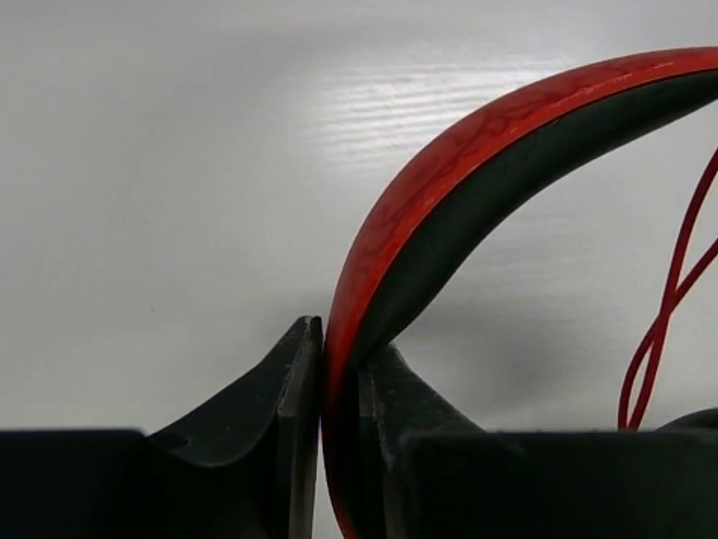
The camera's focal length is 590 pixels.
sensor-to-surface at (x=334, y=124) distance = 277mm
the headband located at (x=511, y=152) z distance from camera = 105mm
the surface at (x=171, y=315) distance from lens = 267mm
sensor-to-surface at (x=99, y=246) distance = 265mm
